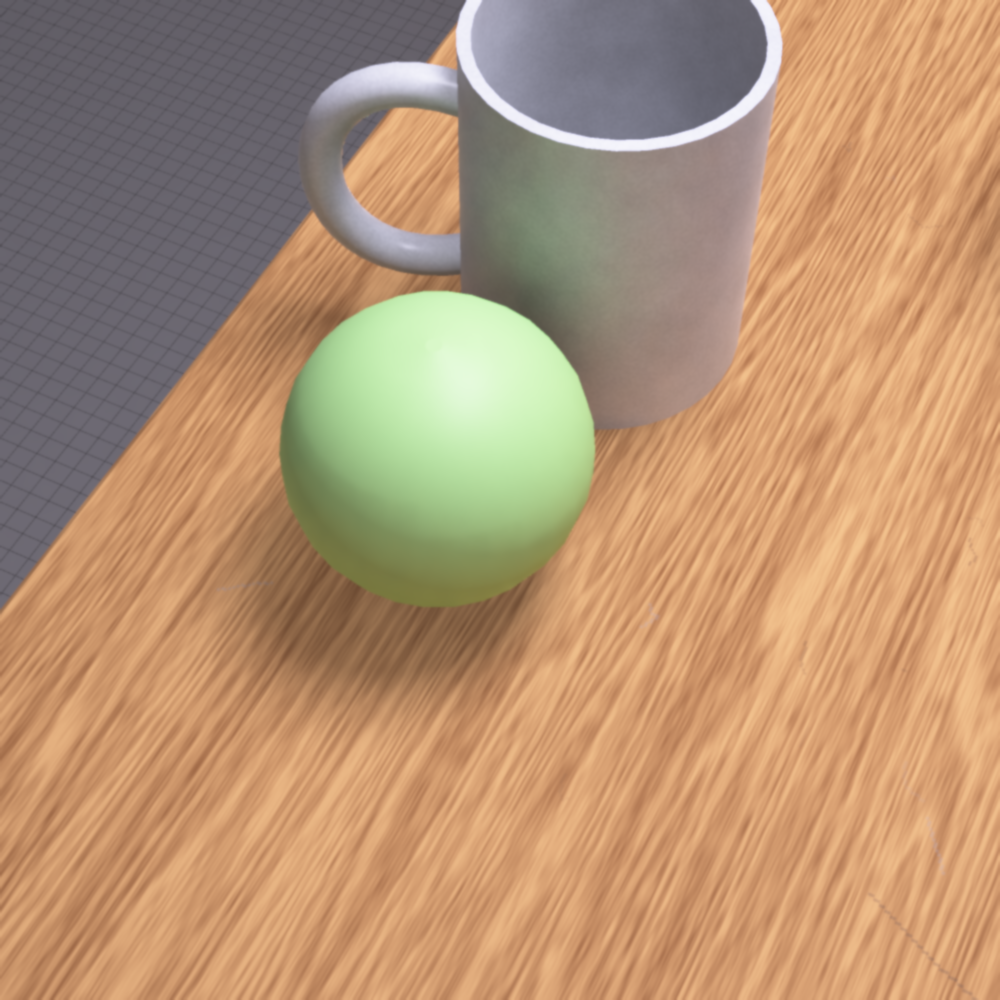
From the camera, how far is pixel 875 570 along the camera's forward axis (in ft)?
1.449

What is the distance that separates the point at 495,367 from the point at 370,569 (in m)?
0.049

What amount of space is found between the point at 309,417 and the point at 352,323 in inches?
0.90

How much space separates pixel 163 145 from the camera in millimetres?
1765

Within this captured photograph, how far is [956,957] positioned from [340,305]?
8.50 inches

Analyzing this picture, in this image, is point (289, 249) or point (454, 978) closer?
point (454, 978)

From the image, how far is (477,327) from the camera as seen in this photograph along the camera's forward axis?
1.303 ft

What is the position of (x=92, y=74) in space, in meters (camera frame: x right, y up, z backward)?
(-0.379, 0.395, -1.822)

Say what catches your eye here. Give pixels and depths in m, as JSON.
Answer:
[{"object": "ball", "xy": [437, 449], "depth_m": 0.385}]

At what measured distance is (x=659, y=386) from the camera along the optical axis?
1.497 ft

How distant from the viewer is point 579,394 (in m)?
0.409

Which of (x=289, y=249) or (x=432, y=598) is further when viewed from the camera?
(x=289, y=249)

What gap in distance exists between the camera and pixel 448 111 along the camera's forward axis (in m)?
0.427

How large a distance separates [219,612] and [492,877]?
0.289 feet

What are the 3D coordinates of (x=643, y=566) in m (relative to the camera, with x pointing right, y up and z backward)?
(0.032, -0.015, -0.442)

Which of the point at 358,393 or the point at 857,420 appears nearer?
the point at 358,393

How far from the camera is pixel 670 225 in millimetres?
413

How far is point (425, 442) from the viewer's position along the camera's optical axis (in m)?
0.385
